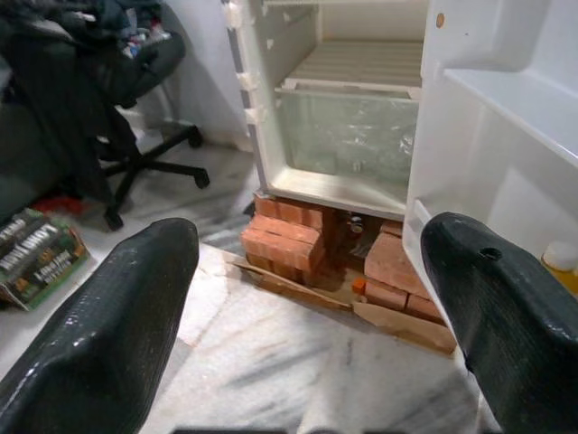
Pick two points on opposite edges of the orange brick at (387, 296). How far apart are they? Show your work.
True size ~ 9.3 cm
Endpoints: (365, 290), (406, 301)
Size in the image = sqrt((406 - 365)**2 + (301 - 290)**2) = 42 px
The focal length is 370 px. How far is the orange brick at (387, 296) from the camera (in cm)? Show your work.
Distance from the camera = focal length * true size / size in the image = 370 * 9.3 / 42 = 81.9 cm
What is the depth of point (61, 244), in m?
1.113
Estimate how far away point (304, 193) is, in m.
0.920
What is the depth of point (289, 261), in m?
0.961
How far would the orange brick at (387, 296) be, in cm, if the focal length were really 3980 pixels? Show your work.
Distance from the camera = focal length * true size / size in the image = 3980 * 9.3 / 42 = 881.3 cm
